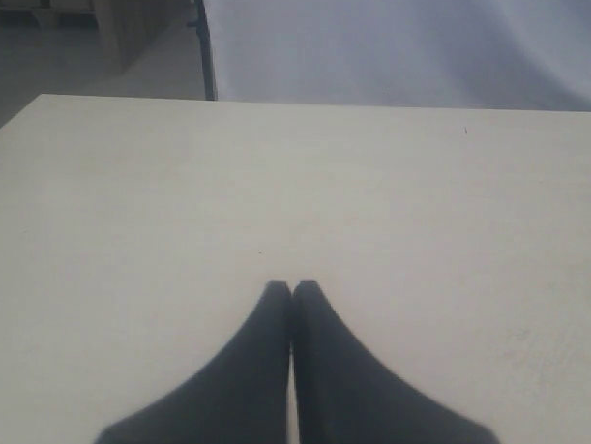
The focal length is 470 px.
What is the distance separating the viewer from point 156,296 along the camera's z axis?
36.3cm

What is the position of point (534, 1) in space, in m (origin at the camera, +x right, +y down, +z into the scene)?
(0.395, -0.364, 0.777)

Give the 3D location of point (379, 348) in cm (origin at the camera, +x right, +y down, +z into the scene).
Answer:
(5.7, 8.5, 32.8)

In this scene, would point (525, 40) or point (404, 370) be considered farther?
point (525, 40)

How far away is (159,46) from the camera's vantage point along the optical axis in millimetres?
2925

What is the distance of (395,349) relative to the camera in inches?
12.89

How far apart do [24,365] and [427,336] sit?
267 millimetres

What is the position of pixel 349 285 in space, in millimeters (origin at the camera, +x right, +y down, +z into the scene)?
(42, 50, 375)

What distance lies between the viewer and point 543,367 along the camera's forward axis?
1.042ft

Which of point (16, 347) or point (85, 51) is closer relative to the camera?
point (16, 347)

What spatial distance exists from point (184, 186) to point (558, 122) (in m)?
0.484

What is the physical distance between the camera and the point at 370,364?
3.01 inches

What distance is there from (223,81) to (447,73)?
406mm

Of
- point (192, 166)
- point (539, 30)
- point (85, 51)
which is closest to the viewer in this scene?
point (192, 166)

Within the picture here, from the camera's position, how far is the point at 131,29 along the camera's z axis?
2.702 metres

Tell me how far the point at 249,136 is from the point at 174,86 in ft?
6.478

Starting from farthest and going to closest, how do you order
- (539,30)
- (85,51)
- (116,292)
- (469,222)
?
(85,51)
(539,30)
(469,222)
(116,292)

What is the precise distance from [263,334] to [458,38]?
85.1cm

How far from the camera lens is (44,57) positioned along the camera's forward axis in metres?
2.678

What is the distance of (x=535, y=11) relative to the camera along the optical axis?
0.785 metres

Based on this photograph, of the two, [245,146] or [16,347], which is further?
[245,146]

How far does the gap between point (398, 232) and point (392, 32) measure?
20.48 inches

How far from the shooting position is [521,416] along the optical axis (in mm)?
291
